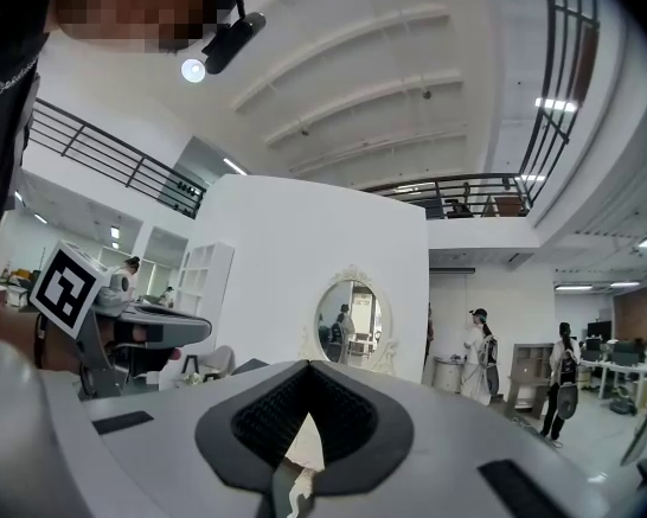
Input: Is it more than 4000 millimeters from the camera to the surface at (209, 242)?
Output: no
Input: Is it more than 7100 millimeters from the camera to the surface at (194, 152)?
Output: no
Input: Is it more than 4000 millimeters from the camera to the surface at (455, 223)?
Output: no
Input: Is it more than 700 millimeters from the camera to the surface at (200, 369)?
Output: yes
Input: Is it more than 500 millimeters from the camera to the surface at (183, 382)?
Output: yes
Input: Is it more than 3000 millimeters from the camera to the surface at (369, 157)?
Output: yes
